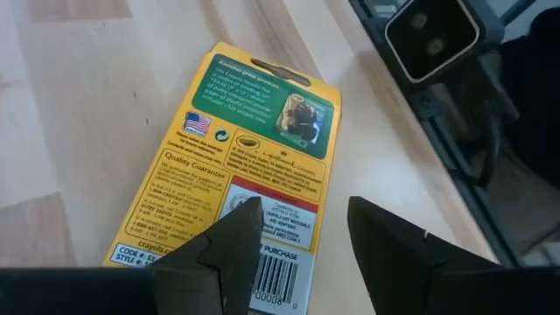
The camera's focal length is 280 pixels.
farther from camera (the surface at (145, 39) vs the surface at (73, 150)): The surface at (145, 39)
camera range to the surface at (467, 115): 168 mm
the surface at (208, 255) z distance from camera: 62 mm
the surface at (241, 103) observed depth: 115 mm
